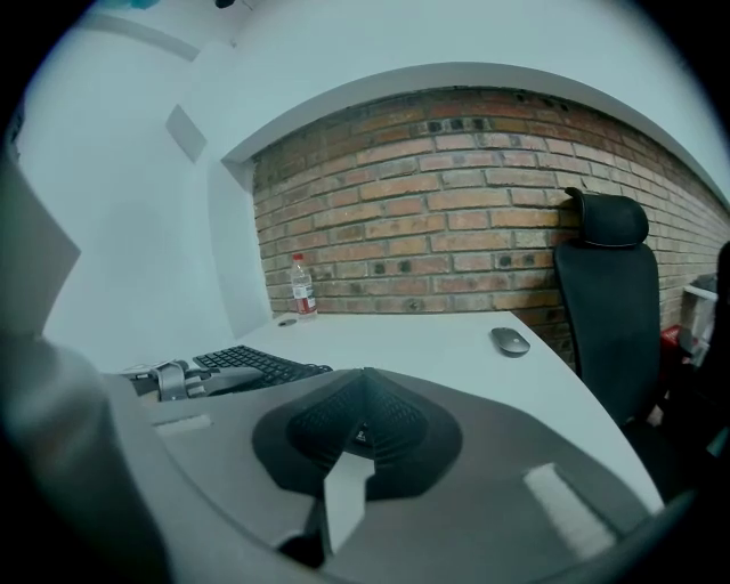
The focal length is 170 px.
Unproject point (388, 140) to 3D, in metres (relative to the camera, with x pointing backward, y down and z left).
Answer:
(-0.438, -0.452, -0.071)

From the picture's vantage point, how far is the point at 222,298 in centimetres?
53.5

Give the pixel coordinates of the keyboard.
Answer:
(258, 363)

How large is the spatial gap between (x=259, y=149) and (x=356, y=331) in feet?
2.565

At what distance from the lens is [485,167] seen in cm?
37.5

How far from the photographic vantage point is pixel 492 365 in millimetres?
254

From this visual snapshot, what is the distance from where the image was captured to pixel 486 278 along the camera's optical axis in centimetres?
44.2

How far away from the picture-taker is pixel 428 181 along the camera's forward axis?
0.437 meters

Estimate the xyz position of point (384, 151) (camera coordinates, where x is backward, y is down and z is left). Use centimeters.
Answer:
(-45.0, -41.8, -6.0)

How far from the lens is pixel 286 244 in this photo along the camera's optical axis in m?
0.625

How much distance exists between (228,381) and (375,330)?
14.22 inches

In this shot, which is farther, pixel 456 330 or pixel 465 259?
pixel 465 259

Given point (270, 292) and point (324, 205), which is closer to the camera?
point (324, 205)

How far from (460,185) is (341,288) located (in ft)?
1.607

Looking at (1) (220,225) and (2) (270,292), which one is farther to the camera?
(2) (270,292)

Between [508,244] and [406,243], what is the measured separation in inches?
11.78

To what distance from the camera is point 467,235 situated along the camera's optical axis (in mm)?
437

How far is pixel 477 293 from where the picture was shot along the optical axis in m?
0.460
